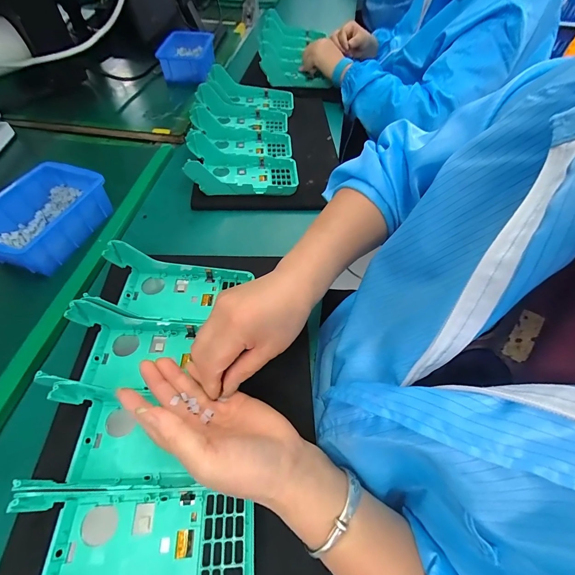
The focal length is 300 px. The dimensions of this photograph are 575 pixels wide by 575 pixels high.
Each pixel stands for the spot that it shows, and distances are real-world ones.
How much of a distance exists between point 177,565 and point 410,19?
1.16 m

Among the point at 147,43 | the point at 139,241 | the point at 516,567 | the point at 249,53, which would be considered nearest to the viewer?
the point at 516,567

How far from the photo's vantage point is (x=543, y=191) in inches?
6.11

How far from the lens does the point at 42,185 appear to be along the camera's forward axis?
41.2cm

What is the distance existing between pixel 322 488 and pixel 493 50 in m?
0.75

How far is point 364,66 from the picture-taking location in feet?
2.05

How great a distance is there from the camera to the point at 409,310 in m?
0.25

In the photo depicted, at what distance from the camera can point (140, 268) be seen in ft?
1.23

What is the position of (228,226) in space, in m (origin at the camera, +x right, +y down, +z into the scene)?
(-0.090, -0.093, 0.463)

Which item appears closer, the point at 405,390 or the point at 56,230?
the point at 405,390

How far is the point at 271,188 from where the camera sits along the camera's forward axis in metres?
0.47

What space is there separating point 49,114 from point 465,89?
0.78 metres

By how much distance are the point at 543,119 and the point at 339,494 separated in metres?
0.28

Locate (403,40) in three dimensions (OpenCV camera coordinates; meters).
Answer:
(0.292, -0.622, 0.772)

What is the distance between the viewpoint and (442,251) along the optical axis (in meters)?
0.24

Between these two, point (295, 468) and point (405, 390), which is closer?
point (405, 390)

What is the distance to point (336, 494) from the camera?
21.6 cm

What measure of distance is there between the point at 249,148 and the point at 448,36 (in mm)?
443

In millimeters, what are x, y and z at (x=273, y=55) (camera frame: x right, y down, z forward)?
(-31, -523, 689)

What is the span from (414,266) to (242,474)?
206mm

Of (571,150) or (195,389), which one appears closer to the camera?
(571,150)

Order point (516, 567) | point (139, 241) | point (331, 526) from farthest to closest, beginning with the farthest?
point (139, 241) → point (331, 526) → point (516, 567)

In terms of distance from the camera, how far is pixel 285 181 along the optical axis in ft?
1.67
